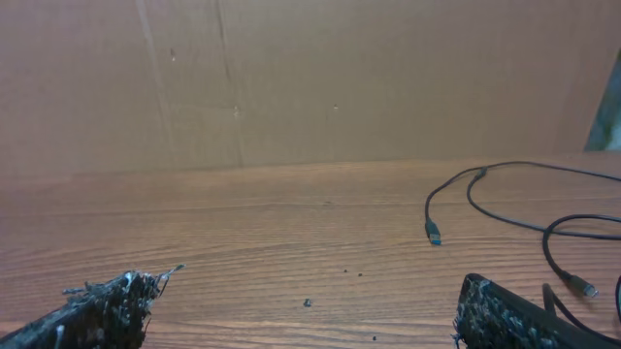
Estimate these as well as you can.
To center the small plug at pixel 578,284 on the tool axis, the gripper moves 270 millimeters to the right and 160 millimeters down.
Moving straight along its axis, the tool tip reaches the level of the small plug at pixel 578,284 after 168 millimeters.
